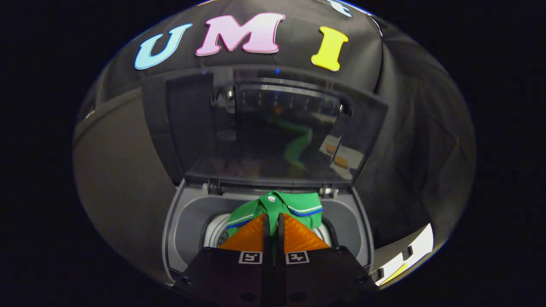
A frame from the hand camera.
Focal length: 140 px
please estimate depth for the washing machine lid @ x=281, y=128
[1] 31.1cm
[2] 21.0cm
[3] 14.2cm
2
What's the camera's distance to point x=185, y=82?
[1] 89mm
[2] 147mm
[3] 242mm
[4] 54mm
2
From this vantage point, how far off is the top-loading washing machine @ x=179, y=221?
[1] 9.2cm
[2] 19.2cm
2
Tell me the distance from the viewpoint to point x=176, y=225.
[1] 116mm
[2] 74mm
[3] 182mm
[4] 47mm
3
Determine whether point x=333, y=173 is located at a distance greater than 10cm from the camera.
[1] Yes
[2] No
1
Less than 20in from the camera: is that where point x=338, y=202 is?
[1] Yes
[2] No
1
